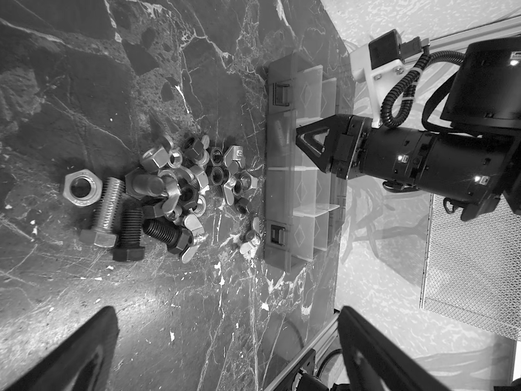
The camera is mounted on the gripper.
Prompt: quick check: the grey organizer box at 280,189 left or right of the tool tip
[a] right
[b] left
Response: [a]

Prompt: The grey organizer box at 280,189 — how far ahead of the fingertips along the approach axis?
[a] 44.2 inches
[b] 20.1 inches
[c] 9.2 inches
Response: [c]

